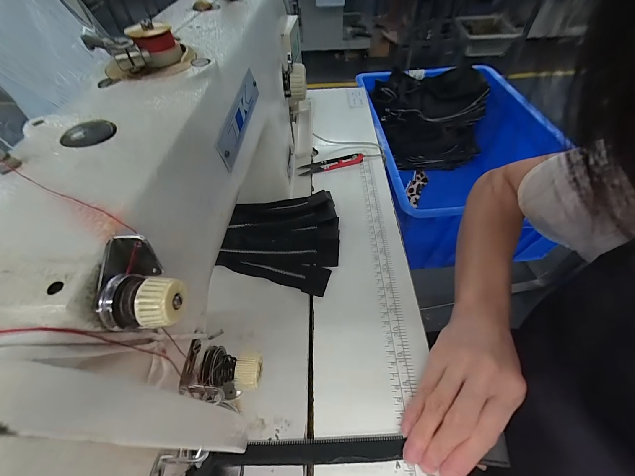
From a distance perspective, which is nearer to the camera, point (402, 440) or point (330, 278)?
point (402, 440)

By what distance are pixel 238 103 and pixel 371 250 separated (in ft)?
0.72

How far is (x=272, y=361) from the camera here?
0.880ft

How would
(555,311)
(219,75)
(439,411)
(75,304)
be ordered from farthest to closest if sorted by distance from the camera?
(555,311) → (439,411) → (219,75) → (75,304)

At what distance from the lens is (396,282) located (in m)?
0.31

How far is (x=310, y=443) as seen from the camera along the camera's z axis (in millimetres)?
223

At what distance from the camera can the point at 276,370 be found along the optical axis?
0.865 feet

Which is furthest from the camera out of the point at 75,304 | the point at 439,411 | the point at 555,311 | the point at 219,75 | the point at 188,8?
the point at 555,311

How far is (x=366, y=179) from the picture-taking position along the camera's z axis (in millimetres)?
419

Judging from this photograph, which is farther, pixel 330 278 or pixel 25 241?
pixel 330 278

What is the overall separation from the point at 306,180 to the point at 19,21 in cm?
45.7

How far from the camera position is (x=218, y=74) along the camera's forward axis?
0.17 meters

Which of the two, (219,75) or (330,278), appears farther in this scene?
(330,278)

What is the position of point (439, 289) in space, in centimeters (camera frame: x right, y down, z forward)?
(44.5, 18.7, 100.8)

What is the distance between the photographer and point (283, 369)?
0.863 ft

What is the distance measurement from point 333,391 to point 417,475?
0.08 metres

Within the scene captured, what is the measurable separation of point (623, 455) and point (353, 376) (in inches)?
7.36

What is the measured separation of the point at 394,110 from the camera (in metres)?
0.66

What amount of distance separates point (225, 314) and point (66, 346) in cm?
23.2

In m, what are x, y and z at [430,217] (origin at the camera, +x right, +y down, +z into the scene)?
(0.178, -0.033, 0.436)

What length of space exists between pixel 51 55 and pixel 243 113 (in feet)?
1.52

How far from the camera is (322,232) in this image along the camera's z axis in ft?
1.11

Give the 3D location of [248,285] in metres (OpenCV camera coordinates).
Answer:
(-0.079, 0.054, 0.317)
